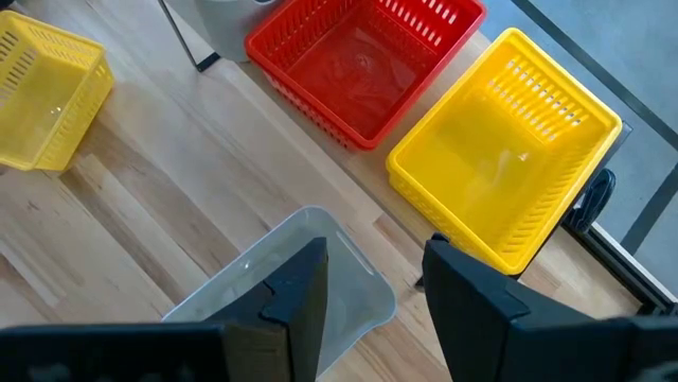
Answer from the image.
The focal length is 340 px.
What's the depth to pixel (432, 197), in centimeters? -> 22.2 cm.
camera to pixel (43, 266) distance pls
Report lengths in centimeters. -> 36.6 cm.
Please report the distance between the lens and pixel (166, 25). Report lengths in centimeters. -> 45.3 cm.
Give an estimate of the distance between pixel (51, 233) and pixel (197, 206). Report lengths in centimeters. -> 15.6 cm.
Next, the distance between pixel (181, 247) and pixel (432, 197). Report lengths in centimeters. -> 30.3 cm.
